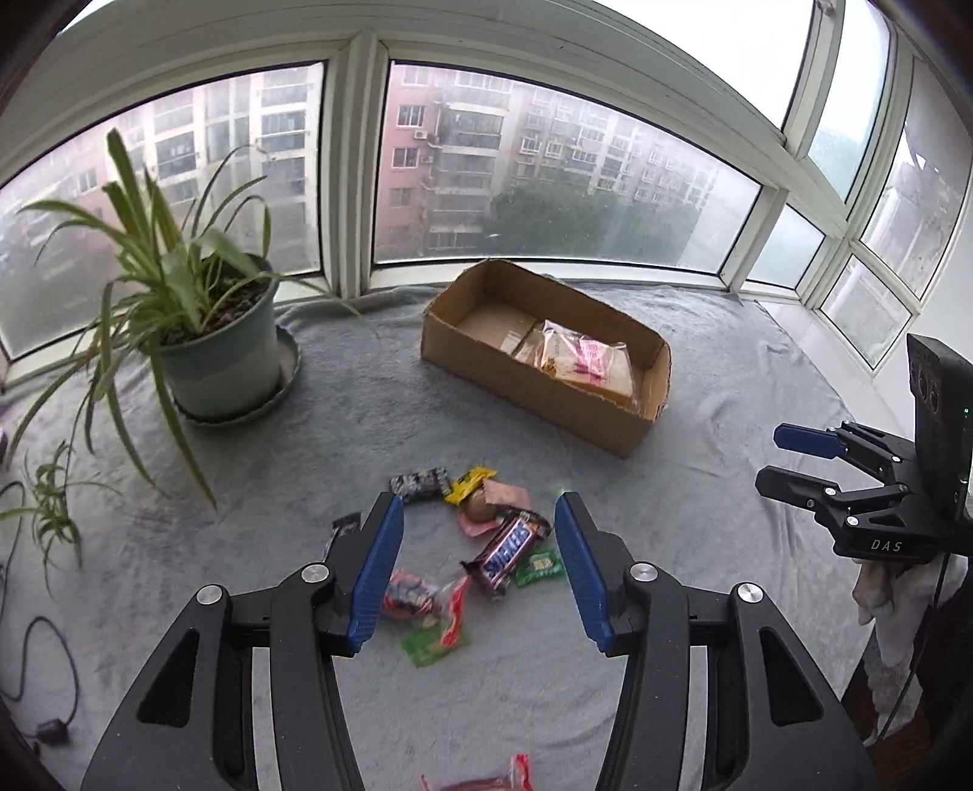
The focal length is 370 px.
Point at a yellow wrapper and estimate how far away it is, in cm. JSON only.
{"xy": [467, 483], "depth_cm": 29.9}
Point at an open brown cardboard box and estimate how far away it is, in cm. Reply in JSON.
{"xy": [481, 359], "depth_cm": 35.8}
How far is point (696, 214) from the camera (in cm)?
60.0
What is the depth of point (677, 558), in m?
0.295
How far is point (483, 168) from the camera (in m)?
0.422
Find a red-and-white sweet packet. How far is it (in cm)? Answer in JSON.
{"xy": [408, 599], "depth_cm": 21.8}
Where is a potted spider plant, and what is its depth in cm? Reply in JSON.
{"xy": [213, 341], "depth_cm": 22.3}
